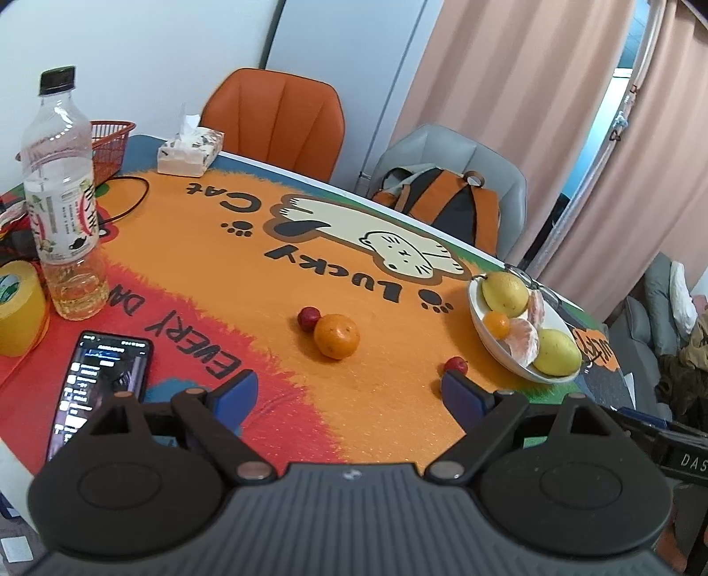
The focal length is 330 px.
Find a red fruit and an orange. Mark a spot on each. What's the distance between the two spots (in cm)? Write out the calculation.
Red fruit: pixel (308, 317), depth ~ 31.7 cm
Orange: pixel (335, 331), depth ~ 29.4 cm
Gap across the image ~ 2.9 cm
Depth gap = 31.7 - 29.4 = 2.3 cm
Total distance = sqrt(gap across the image**2 + depth gap**2) = sqrt(2.9**2 + 2.3**2) = 3.7 cm
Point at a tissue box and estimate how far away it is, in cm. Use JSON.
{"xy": [188, 154], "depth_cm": 46.8}
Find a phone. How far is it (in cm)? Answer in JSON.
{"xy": [106, 364], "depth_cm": 20.9}
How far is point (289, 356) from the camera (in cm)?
30.0
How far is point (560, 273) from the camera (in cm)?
164.7
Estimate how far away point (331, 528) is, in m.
0.045
